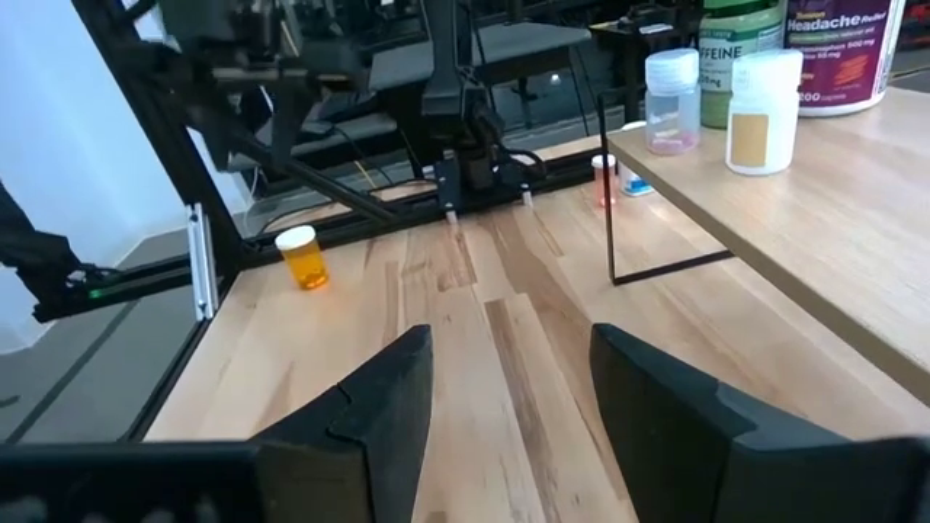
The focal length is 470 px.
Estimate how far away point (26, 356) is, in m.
2.123
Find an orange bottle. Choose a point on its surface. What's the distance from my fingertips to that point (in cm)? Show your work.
Where the fingertips would meet: at (520, 345), depth: about 10.9 cm
Orange bottle: at (302, 257), depth: about 56.0 cm
Ahead = object depth - fingertip depth = 56.0 - 10.9 = 45.1 cm
Right of the fingertips: about -21.5 cm
Down from the fingertips: about -2.7 cm
Total distance = sqrt(ahead^2 + right^2 + down^2) = sqrt(45.1^2 + (-21.5)^2 + (-2.7)^2) = 50.0 cm
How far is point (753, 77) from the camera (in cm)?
24.8
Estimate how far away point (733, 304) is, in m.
0.402
